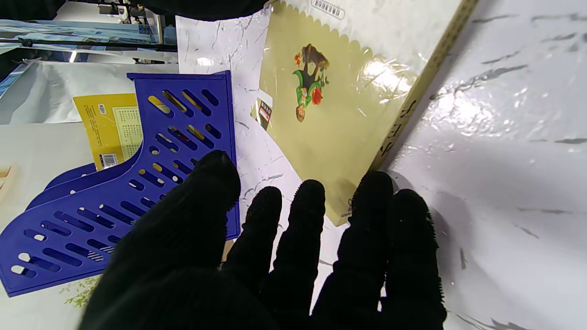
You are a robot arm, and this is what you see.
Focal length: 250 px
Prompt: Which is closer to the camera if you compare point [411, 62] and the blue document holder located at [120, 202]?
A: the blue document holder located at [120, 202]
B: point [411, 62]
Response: B

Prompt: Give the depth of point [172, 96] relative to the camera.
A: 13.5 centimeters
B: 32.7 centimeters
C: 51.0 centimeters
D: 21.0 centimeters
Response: B

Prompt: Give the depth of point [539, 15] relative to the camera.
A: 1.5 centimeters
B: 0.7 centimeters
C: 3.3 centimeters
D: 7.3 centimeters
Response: D

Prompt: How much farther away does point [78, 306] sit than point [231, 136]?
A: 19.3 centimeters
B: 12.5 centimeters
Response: B

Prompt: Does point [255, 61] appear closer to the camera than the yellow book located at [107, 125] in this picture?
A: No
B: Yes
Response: B

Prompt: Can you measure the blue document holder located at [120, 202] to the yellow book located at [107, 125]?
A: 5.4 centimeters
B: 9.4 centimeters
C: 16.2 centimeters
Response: C

